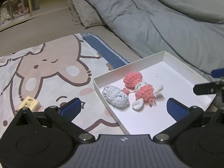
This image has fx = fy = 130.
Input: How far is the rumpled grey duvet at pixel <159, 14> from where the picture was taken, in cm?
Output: It's 60.7 cm away.
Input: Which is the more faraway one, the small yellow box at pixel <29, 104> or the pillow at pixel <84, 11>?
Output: The more distant is the pillow.
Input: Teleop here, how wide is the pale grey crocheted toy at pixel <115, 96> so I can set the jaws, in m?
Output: Something like 0.050 m.
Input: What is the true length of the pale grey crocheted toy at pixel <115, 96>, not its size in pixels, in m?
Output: It's 0.083 m long.
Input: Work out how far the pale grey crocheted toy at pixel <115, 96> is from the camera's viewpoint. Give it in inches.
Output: 13.4 in.
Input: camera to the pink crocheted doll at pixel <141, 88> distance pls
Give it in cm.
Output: Looks like 34.8 cm.
